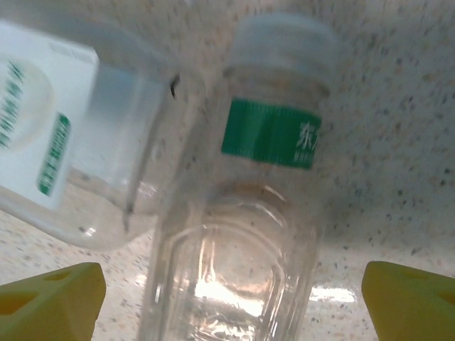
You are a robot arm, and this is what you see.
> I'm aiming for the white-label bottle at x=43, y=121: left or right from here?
Left.
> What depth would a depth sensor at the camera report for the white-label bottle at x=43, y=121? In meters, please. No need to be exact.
About 0.10 m.
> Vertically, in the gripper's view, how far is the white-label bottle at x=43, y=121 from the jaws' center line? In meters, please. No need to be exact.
0.04 m up.
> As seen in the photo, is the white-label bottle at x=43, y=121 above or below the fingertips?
Above.
